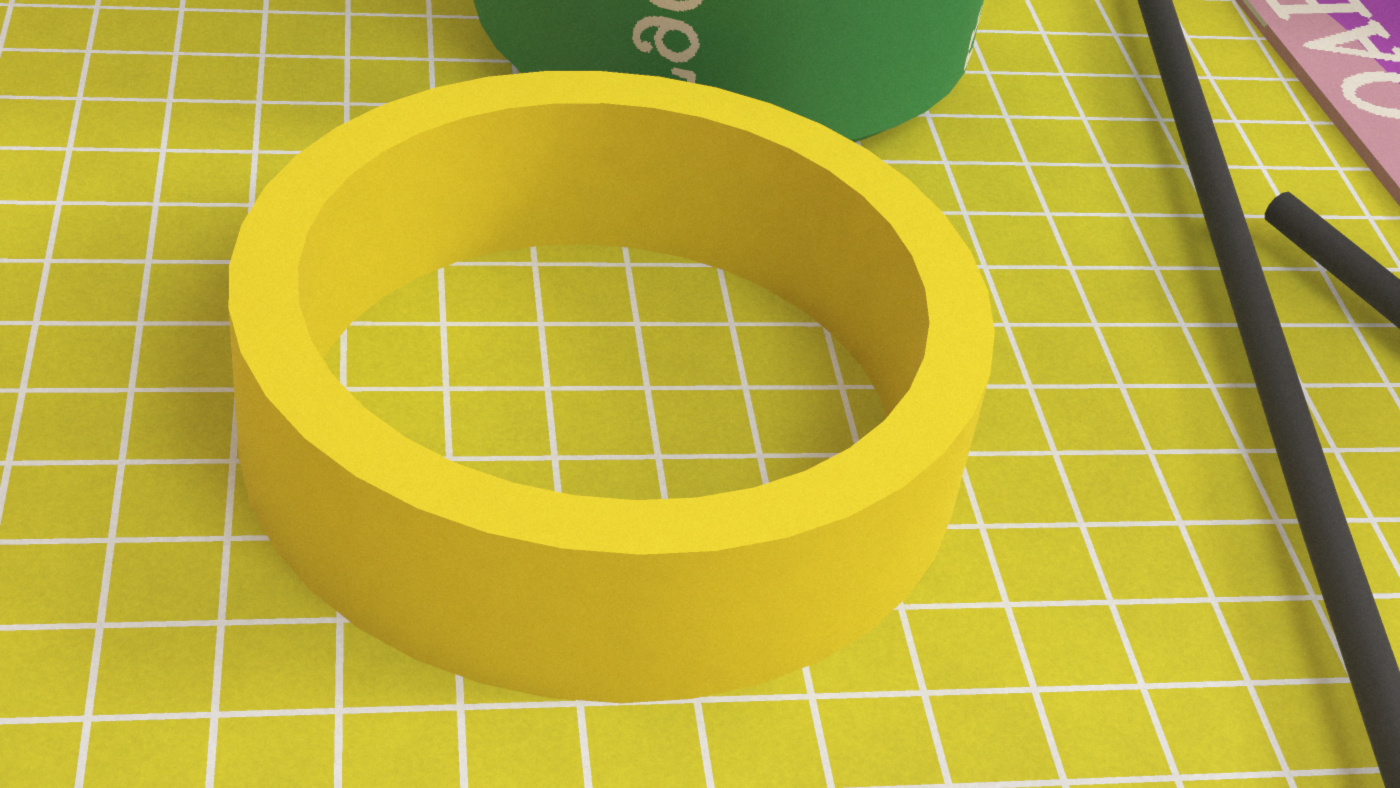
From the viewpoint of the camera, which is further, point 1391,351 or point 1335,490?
point 1391,351

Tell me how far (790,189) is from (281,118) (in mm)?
83

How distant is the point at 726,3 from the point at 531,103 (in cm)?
3.4

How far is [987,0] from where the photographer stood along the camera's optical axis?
1.133 feet

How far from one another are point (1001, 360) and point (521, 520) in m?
0.092

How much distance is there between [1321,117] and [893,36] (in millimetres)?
86

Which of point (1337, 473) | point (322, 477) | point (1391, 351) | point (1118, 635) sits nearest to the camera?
point (322, 477)

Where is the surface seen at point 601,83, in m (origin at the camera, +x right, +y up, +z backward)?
(-0.014, 0.043, -0.268)

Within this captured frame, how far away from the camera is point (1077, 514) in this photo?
24.9 centimetres

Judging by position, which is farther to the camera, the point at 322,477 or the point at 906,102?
the point at 906,102

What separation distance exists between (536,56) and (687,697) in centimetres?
11.7

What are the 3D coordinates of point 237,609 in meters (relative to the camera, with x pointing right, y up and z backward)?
(-0.053, -0.024, -0.222)

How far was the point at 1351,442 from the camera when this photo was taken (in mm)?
265

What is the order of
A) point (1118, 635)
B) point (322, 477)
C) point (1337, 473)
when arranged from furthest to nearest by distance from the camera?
point (1337, 473)
point (1118, 635)
point (322, 477)

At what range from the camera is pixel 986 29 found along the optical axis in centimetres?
33.8

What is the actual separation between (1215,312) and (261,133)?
14.3 cm

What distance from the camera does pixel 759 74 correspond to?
0.284 m

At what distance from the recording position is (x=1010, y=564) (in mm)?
241

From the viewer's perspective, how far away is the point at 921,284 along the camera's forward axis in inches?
9.55

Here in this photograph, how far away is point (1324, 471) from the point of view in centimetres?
24.8

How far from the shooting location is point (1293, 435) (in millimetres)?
253

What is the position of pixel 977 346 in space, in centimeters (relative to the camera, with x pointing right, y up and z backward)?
(3.3, 0.6, -23.4)
